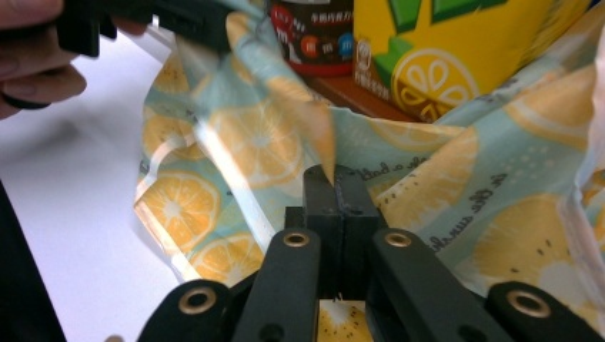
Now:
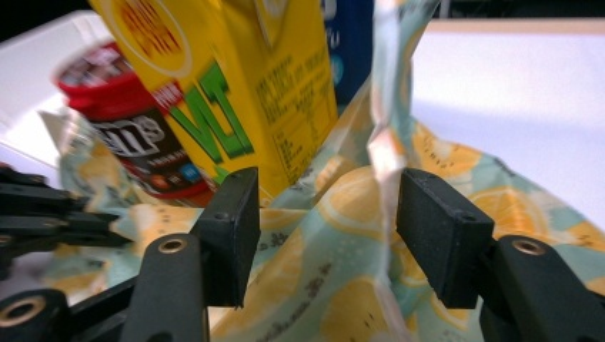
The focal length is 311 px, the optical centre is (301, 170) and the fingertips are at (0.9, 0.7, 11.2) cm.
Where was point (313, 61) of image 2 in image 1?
out of view
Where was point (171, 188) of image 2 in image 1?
[317, 59]
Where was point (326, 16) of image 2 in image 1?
out of view
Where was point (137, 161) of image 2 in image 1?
[299, 11]
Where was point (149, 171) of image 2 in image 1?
[304, 29]
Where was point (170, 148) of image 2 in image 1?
[342, 3]
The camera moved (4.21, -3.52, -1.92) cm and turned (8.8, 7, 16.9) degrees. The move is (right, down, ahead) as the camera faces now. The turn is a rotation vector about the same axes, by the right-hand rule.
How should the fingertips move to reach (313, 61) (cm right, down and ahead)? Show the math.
Match in image 1: out of view, so can't triangulate
Estimated depth ≈ 11.8 cm
Right of the camera = (x - centre x) · depth / focal length = (313 - 301) · 11.8 / 311 = 0.5 cm
Down from the camera = (y - centre y) · depth / focal length = (61 - 170) · 11.8 / 311 = -4.1 cm
Offset = (right, down, depth) - fingertips = (0.5, -4.1, 11.8) - (0.9, 0.7, 11.2) = (-0.4, -4.8, 0.6) cm
Between the fingers? no
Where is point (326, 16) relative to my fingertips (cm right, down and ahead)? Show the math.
Match in image 1: out of view, so can't triangulate
Estimated depth ≈ 13.7 cm
Right of the camera = (x - centre x) · depth / focal length = (326 - 301) · 13.7 / 311 = 1.1 cm
Down from the camera = (y - centre y) · depth / focal length = (16 - 170) · 13.7 / 311 = -6.8 cm
Offset = (right, down, depth) - fingertips = (1.1, -6.8, 13.7) - (0.9, 0.7, 11.2) = (0.2, -7.5, 2.5) cm
Between the fingers? no
